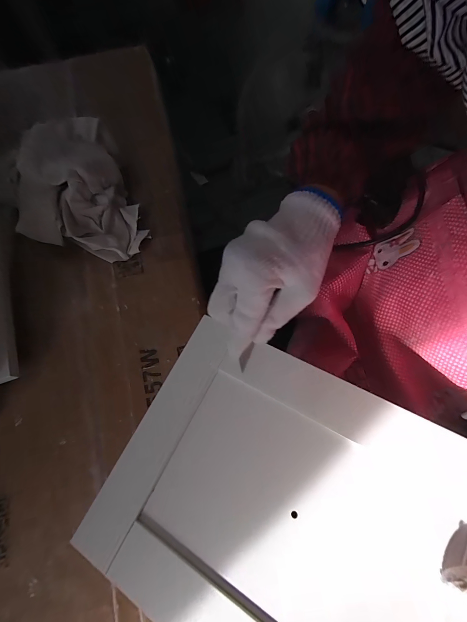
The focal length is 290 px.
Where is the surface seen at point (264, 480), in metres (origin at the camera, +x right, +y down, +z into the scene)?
(0.025, 0.135, 0.229)

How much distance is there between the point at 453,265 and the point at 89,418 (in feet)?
1.17

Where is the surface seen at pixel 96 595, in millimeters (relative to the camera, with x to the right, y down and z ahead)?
(-108, 225, 226)

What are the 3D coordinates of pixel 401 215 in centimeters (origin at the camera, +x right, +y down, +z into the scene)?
(19.0, -10.8, 32.3)

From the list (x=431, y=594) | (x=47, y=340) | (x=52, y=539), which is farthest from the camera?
(x=47, y=340)

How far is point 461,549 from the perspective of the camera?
19.2 cm

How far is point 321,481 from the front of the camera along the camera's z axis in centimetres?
22.2

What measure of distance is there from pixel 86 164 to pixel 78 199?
39 millimetres

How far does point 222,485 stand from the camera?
0.760ft

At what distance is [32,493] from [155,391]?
0.441 feet

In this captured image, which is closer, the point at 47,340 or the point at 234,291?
the point at 234,291

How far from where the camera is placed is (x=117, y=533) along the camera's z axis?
0.736 ft

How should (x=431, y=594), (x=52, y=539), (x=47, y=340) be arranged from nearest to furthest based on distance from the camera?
1. (x=431, y=594)
2. (x=52, y=539)
3. (x=47, y=340)

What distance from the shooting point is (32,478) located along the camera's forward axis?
10.08 inches

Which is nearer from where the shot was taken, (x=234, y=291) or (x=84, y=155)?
(x=234, y=291)

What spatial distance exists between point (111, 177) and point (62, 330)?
179mm

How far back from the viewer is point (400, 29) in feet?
0.71

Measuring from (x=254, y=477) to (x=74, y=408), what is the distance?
0.18m

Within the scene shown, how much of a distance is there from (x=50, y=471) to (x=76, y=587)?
90 mm

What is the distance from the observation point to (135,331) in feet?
0.97

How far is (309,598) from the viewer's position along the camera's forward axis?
20.1 centimetres

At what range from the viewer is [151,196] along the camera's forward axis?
346 mm

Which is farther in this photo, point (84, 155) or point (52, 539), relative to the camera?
point (84, 155)
